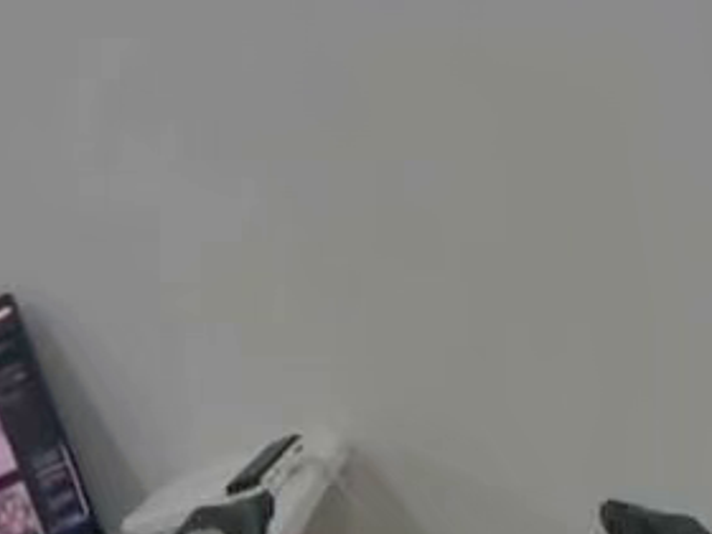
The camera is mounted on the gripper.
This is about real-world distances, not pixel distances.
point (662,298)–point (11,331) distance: 60.6 centimetres.
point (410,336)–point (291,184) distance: 16.7 centimetres.
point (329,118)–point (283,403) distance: 25.9 centimetres.
